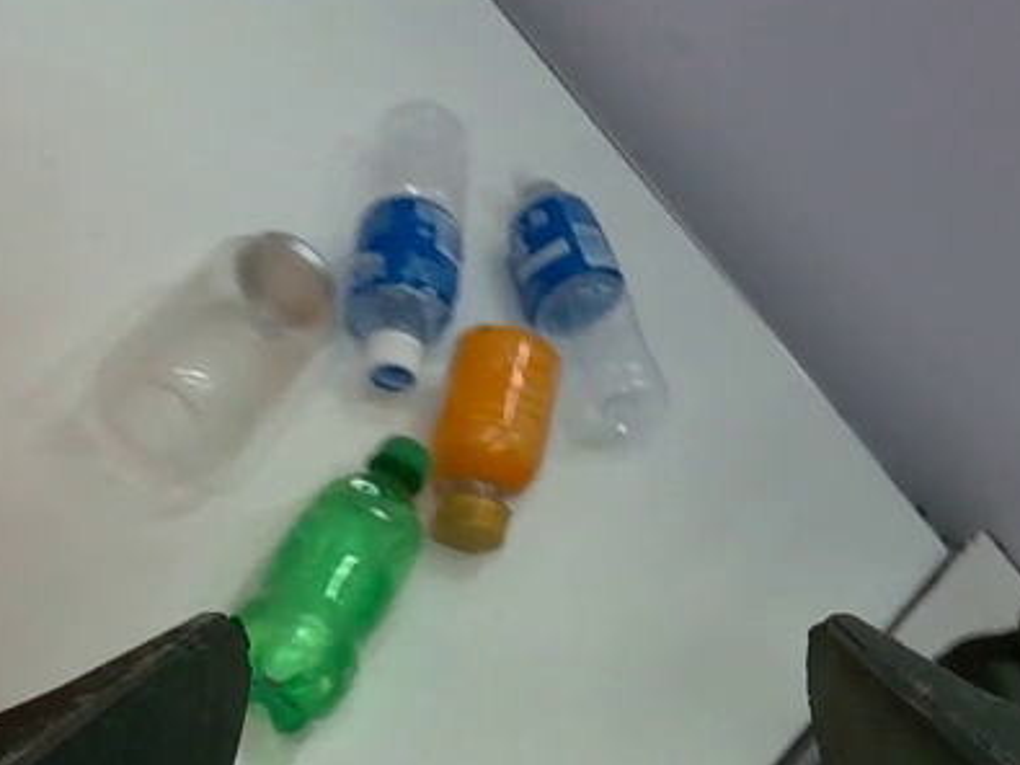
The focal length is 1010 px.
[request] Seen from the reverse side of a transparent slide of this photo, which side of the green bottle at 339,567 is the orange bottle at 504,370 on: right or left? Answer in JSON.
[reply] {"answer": "left"}
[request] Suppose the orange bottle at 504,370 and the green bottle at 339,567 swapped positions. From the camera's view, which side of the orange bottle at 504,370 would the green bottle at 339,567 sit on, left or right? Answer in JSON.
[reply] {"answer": "right"}
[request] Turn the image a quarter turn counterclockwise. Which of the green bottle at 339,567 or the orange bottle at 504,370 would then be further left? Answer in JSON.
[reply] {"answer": "the orange bottle"}
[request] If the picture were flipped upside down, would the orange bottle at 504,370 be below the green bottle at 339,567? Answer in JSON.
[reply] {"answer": "yes"}
